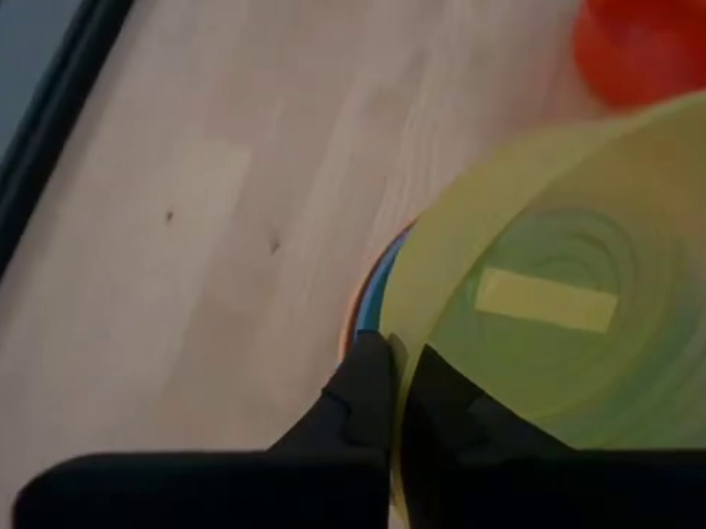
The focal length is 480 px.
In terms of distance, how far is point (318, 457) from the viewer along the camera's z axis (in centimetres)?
3.5

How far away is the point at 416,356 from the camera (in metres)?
0.09

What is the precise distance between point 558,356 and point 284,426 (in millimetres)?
173

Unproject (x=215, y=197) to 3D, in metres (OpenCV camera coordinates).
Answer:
(-0.087, -0.042, 0.302)

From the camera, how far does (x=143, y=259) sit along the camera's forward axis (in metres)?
0.30

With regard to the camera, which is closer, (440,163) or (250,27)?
(440,163)

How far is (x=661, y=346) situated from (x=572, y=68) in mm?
228

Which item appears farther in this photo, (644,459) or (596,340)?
(596,340)

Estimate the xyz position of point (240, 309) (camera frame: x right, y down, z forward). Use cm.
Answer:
(-6.8, 2.7, 28.5)

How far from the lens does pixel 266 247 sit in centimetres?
29.2

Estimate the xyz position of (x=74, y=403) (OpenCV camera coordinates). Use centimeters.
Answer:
(-16.6, 8.3, 27.8)

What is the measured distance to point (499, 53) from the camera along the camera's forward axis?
31.4cm

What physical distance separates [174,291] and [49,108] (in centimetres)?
14.7

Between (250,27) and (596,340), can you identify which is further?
(250,27)

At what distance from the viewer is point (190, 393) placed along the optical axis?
27.6 centimetres

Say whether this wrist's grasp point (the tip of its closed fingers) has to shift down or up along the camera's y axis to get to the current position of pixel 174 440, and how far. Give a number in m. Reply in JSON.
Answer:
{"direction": "down", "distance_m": 0.081}

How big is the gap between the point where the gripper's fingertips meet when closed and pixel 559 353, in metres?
0.06

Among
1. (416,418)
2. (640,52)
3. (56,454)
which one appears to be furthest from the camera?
(640,52)

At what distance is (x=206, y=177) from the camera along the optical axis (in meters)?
0.30

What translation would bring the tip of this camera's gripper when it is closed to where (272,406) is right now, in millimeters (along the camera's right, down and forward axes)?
(-55, 61, 162)

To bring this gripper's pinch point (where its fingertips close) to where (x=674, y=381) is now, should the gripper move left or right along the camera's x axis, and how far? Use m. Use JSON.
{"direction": "right", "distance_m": 0.089}

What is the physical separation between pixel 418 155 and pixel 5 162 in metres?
0.26

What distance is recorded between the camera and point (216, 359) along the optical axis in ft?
0.92

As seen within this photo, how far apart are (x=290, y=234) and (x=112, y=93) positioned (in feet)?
0.54

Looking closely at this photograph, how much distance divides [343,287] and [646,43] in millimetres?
252

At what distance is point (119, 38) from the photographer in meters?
0.33

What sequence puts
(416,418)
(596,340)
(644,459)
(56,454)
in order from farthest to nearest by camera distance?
(56,454) > (596,340) > (416,418) > (644,459)
